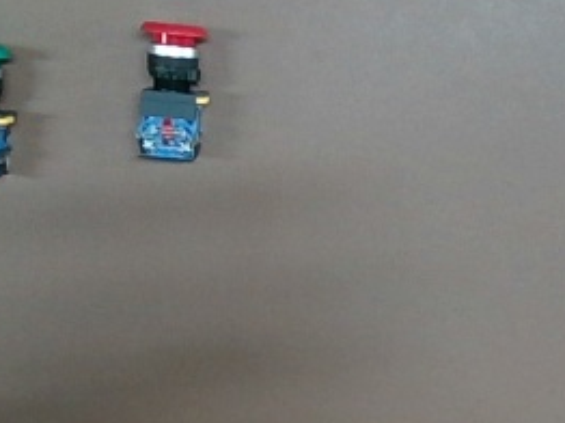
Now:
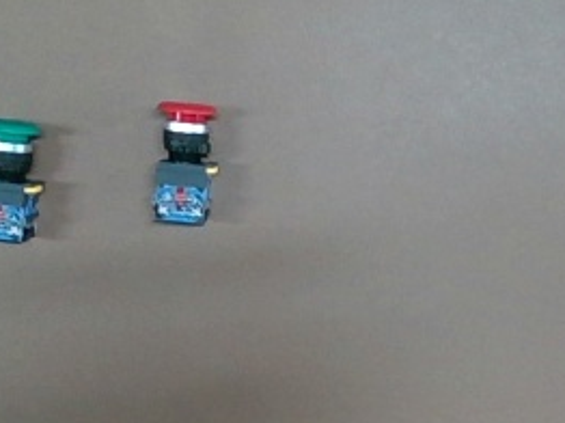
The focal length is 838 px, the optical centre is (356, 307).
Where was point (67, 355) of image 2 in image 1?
[46, 303]
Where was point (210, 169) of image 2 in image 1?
[200, 99]
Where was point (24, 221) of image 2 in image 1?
out of view
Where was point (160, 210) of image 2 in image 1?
[145, 144]
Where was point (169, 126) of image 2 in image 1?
[154, 49]
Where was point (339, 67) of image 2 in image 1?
out of view
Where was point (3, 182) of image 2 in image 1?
out of view
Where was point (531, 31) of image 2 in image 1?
out of view
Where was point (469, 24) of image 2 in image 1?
out of view
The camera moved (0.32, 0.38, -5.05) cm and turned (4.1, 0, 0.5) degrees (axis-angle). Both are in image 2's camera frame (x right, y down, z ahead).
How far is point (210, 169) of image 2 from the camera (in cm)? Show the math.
In image 1: (200, 99)
Lens distortion: small
With the camera's turn undone = (200, 99) rotated by (-4.1, 0, -0.5) degrees = (201, 163)
Shift in x = 201 − 210 = -9 px, too small to triangulate
Depth ≈ 54.9 cm
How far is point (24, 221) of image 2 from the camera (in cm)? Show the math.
In image 1: out of view, so can't triangulate
Depth ≈ 55.0 cm
